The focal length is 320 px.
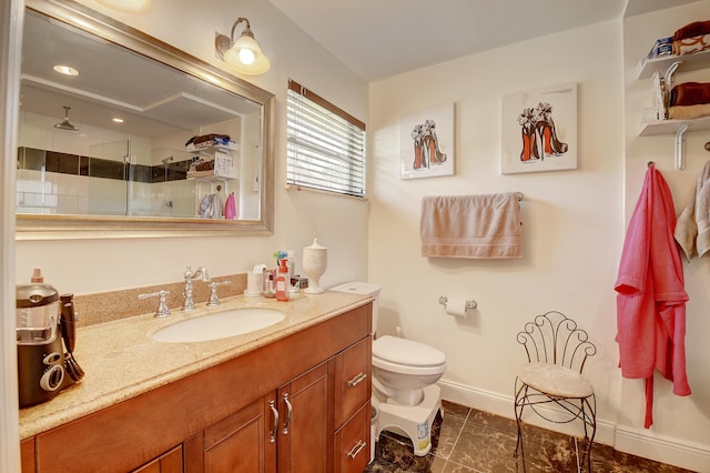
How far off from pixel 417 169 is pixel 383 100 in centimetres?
67

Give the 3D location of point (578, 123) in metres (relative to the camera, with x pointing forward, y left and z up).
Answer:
(1.88, -1.33, 0.67)

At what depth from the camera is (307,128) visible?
1962 millimetres

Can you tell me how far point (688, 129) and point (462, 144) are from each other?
1.12m

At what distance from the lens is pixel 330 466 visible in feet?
4.16

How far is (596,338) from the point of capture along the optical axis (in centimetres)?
185

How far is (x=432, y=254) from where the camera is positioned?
221 centimetres

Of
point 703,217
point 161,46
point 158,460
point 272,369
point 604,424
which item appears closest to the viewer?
point 158,460

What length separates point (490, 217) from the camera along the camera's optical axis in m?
2.04

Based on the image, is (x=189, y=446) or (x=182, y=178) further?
(x=182, y=178)

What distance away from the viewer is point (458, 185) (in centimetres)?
223

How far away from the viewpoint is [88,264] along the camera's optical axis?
1.03 metres

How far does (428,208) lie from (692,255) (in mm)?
1375

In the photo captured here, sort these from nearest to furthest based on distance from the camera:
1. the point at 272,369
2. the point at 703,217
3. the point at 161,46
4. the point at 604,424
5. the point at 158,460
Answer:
the point at 158,460
the point at 272,369
the point at 161,46
the point at 703,217
the point at 604,424

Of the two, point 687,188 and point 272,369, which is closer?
point 272,369

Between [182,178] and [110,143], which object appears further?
[182,178]

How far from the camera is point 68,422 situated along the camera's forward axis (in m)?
0.56

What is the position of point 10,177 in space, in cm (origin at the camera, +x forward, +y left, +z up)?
(42, 46, 8)

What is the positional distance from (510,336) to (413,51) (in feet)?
6.57

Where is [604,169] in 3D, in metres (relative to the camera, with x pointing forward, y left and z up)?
(1.82, -1.44, 0.39)

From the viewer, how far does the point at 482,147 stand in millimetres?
2150

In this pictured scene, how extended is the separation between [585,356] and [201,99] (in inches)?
97.0

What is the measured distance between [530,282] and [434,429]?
109 centimetres
